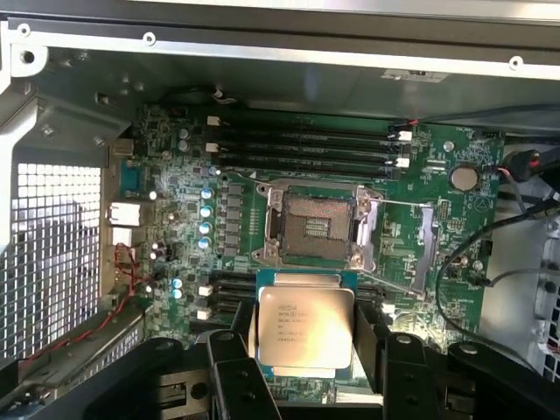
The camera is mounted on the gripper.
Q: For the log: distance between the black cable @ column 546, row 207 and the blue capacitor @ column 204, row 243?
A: 257 millimeters
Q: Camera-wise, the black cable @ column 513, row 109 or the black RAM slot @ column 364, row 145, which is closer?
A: the black cable
